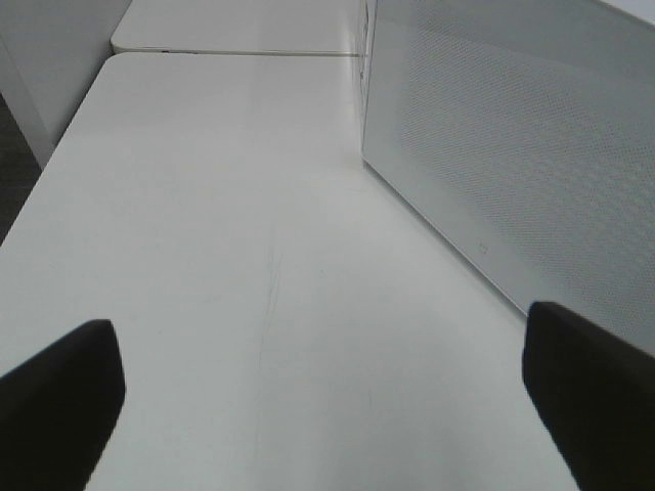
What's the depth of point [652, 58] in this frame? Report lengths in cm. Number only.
25.5
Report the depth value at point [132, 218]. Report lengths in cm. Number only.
49.3
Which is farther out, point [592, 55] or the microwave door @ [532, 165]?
microwave door @ [532, 165]
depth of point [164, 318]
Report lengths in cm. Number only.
41.7
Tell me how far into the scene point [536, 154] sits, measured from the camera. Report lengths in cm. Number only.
34.2
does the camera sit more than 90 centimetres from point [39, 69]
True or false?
False.
